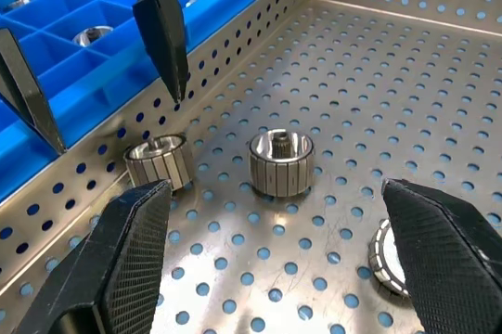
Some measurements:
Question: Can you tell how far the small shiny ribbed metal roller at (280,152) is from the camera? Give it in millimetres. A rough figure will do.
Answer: 192

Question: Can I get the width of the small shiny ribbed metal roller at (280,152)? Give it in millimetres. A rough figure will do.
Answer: 33

